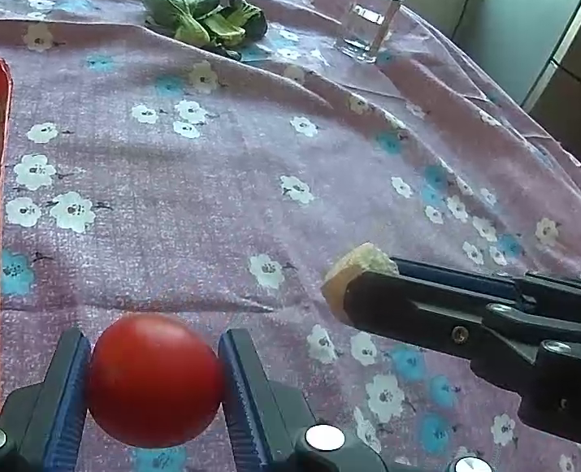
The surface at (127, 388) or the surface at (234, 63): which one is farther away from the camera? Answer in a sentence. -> Ranking the surface at (127, 388) and the surface at (234, 63) by depth, the farther comes out as the surface at (234, 63).
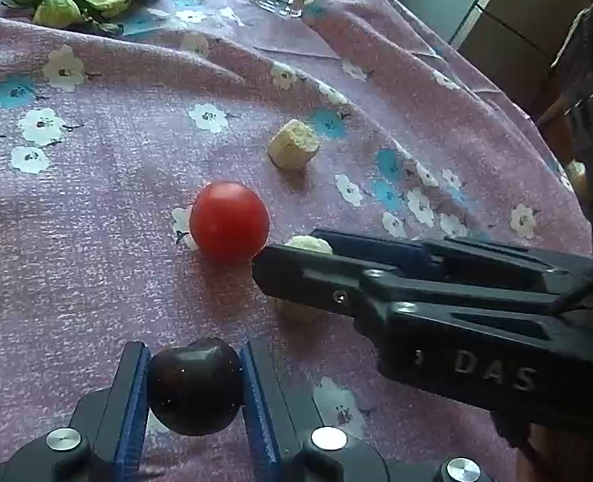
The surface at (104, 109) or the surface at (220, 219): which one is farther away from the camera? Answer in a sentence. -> Ranking the surface at (104, 109) and the surface at (220, 219) by depth, the farther comes out as the surface at (104, 109).
